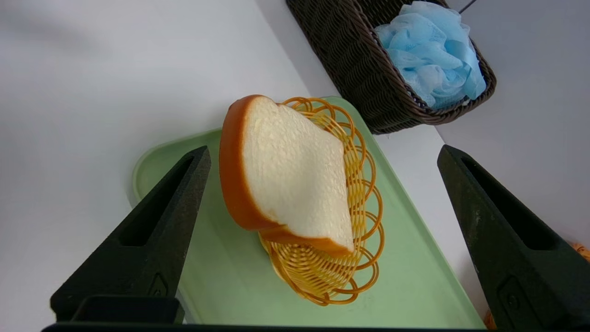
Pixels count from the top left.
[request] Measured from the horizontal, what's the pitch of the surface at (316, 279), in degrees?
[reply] 50
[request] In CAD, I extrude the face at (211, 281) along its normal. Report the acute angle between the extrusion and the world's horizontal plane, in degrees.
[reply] 89
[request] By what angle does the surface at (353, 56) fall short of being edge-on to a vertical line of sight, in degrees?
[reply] 20
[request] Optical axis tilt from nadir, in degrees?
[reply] 37
